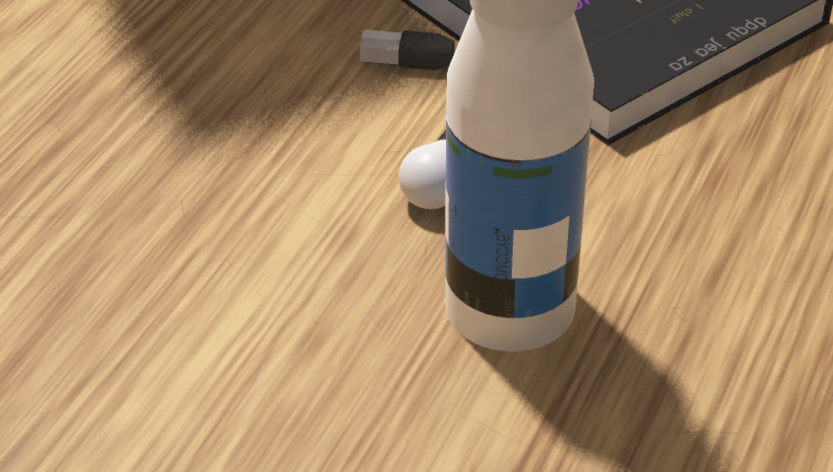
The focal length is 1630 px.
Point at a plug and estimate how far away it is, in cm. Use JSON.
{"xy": [408, 48], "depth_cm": 61.7}
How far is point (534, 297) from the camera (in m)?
0.499
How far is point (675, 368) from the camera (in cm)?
50.8
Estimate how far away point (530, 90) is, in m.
0.448
